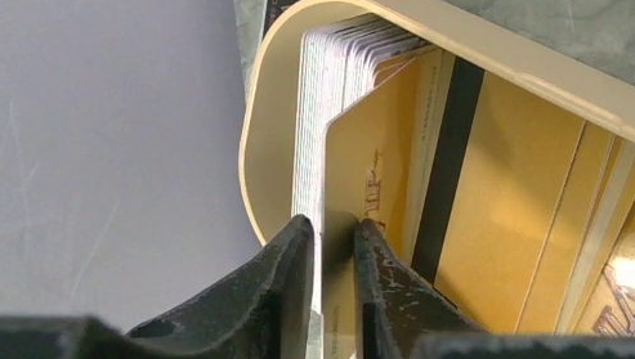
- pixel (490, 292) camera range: 18.0 cm
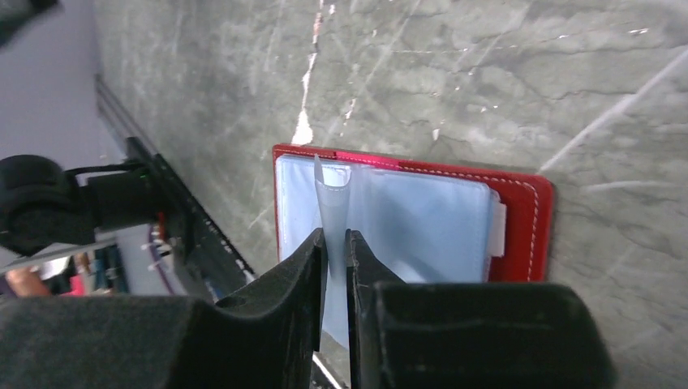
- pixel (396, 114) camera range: 15.0 cm
